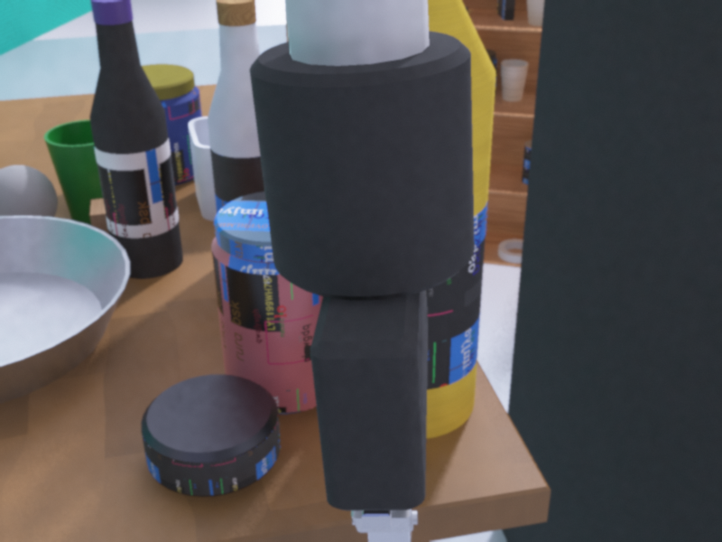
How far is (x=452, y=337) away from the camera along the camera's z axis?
55.5 centimetres

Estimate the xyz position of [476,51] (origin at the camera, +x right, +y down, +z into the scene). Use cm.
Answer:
(6.2, -11.9, 48.6)

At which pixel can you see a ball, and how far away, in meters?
(26,192), 0.805 meters

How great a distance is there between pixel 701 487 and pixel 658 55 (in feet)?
1.599

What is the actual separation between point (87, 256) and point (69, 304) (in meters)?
0.049

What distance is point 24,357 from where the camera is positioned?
595mm

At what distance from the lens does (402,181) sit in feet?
0.852

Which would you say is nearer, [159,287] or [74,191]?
[159,287]

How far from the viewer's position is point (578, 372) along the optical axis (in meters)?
1.316

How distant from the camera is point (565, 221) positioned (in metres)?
1.302

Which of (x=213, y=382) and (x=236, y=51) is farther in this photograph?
(x=236, y=51)

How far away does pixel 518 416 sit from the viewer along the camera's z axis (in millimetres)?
1602

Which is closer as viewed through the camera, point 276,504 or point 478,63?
point 478,63

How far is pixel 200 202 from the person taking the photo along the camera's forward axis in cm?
87.1

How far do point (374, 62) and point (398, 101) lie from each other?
0.016 m

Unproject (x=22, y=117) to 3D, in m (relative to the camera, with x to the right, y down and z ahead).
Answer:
(-0.425, -0.192, 1.125)

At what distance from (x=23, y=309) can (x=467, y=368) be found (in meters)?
0.373

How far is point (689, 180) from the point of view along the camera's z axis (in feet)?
3.167
